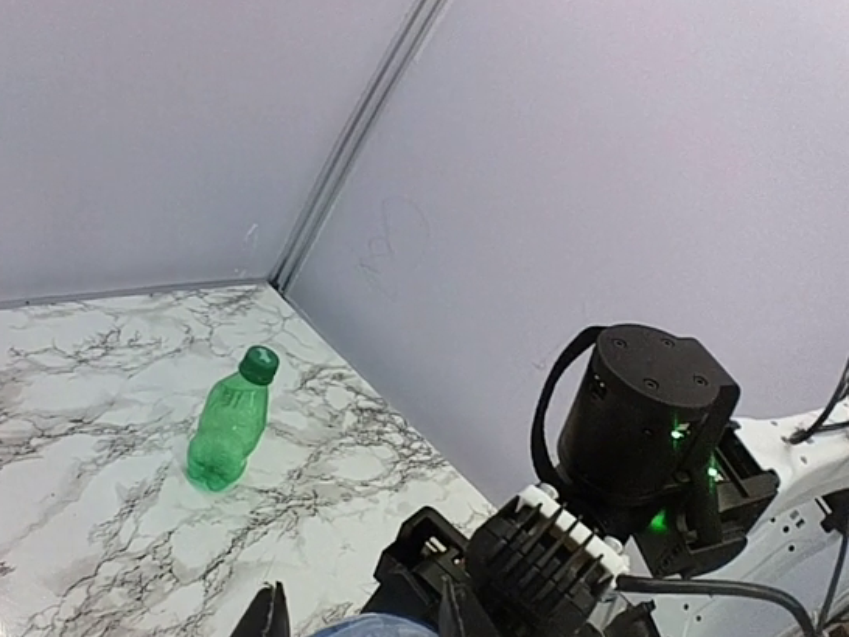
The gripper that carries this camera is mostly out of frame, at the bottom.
fingers to the green cap @ 260,364 forward along the gripper's axis: 320 mm
fingertips to the green bottle @ 235,410: 373 mm
required lateral move for the green cap @ 260,364: Left
